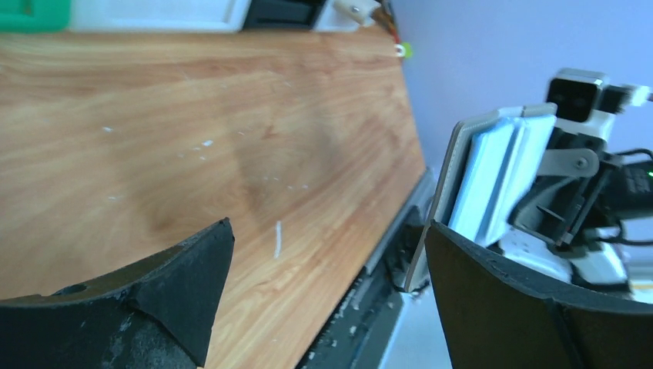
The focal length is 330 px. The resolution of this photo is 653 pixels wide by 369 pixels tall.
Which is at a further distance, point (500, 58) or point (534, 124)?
point (500, 58)

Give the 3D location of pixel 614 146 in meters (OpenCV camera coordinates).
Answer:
(0.558, -0.082, 0.652)

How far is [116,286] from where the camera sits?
0.074 m

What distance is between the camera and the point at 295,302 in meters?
0.312

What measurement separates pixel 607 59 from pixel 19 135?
2.725ft

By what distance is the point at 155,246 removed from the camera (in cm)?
20.6

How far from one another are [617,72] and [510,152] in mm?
624

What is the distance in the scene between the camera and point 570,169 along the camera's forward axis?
264mm

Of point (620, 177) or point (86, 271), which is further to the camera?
point (620, 177)

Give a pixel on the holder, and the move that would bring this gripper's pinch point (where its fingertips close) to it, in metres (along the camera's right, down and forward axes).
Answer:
(493, 177), offset (0.096, -0.024, 0.046)

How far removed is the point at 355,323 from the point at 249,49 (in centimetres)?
32.6

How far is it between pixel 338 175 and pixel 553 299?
35.4 centimetres

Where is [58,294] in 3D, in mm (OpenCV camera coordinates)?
(-58, 23, 70)

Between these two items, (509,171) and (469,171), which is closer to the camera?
(469,171)

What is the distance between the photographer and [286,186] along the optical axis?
1.069 feet

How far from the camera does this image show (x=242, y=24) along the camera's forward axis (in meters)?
0.255

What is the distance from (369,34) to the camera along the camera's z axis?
1.922 ft

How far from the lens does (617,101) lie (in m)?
0.291
